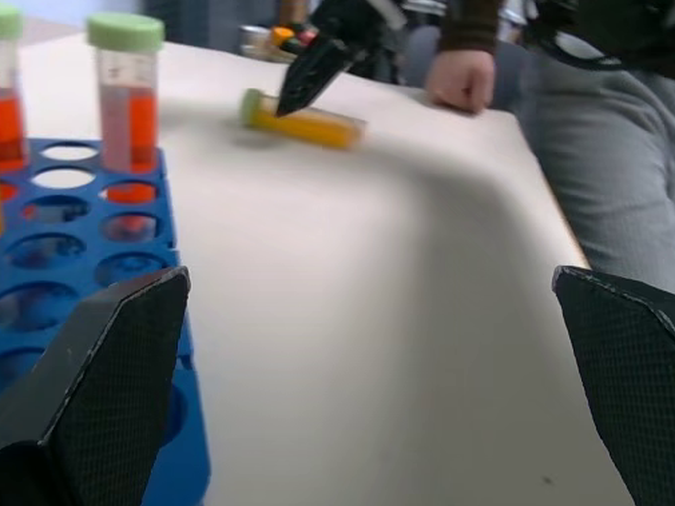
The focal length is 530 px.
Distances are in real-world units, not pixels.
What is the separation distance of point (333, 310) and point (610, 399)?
18.6 centimetres

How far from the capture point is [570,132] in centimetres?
73.5

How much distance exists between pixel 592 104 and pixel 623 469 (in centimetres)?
76.2

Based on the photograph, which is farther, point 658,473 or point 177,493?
point 177,493

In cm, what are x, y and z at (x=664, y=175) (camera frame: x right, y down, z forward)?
(44.9, -10.7, 72.5)

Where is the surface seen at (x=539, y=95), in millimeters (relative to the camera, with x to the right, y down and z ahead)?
(296, -232, 771)

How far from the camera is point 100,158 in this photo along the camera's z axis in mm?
279

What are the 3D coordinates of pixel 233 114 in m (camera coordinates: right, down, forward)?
(-0.100, -0.133, 0.497)

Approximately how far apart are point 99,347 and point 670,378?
74 mm

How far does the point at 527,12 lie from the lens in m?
0.411

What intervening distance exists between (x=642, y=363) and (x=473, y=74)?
668 mm

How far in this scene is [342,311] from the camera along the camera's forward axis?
0.265 m

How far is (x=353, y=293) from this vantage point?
28.0cm

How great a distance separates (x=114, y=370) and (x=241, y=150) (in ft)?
1.224

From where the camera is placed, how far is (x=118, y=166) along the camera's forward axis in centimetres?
26.9

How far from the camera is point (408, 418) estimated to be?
0.210 meters

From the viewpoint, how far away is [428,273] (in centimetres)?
31.1

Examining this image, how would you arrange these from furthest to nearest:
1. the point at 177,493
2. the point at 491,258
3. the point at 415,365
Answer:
the point at 491,258 → the point at 415,365 → the point at 177,493

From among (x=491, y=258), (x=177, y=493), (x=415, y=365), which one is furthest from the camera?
(x=491, y=258)

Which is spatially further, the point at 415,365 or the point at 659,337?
the point at 415,365

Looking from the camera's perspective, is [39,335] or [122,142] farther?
[122,142]

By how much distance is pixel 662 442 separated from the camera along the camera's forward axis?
0.073 metres

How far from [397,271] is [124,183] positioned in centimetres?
15.7
